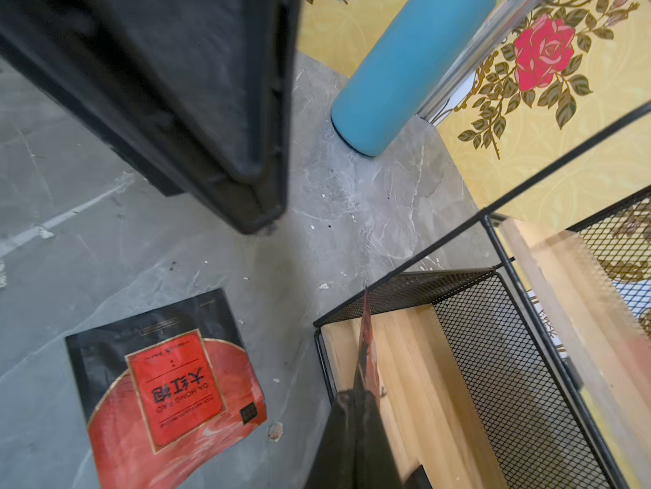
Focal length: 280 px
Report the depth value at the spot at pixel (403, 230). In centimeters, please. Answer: The camera is 38.6 cm from the spot at pixel (403, 230).
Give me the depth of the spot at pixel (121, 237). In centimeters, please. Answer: The depth is 19.4 cm.
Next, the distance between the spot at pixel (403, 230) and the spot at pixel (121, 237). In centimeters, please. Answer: Approximately 30.9 cm.
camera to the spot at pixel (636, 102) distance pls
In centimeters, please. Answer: 41.2 cm, roughly.
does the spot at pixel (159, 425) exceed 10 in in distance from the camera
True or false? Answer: False.
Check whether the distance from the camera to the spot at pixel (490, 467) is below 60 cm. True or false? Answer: True.
